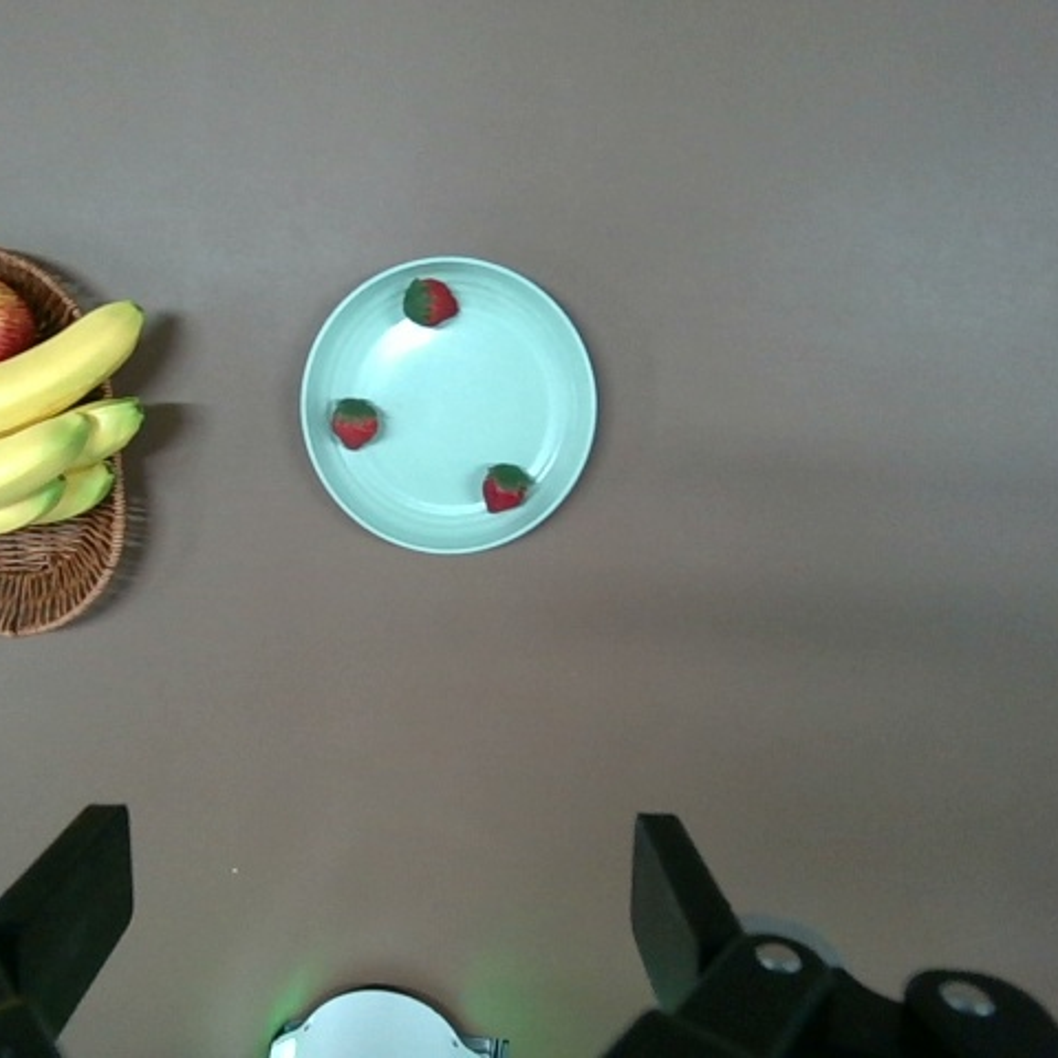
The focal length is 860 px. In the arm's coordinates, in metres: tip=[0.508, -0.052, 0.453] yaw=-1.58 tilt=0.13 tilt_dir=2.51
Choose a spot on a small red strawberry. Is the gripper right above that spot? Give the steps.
Small red strawberry: at (505, 483)
Going straight down, the gripper lands at: (471, 502)
Gap right in the image ≈ 0.024 m
Gap up in the image ≈ 0.016 m
Image right, in the arm's axes = (cos(yaw), sin(yaw)) = (cos(-1.58), sin(-1.58)) = (-0.009, -1.000)
Image up, in the arm's axes = (-sin(yaw), cos(yaw)) = (1.000, -0.009)
Move = gap right * image right + gap up * image up = 0.024 * (-0.009, -1.000) + 0.016 * (1.000, -0.009) = (0.016, -0.024) m
Goal = tip + move = (0.508, -0.052) + (0.016, -0.024) = (0.524, -0.076) m
Distance to move = sqrt(0.016^2 + (-0.024)^2) = 0.029 m
Lined up (within 0.02 m)? 0.029 >= 0.02, so no
